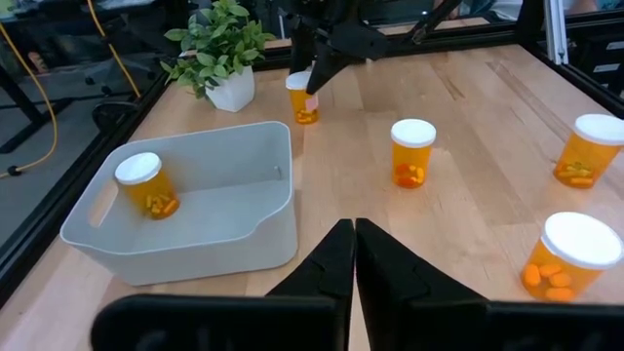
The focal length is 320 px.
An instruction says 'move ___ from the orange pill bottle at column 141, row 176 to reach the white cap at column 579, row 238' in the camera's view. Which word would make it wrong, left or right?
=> left
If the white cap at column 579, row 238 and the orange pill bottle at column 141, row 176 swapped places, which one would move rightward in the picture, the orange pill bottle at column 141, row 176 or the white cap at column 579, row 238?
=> the orange pill bottle
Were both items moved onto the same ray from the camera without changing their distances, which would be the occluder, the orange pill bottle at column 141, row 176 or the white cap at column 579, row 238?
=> the white cap
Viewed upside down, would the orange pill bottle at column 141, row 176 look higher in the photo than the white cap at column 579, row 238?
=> no
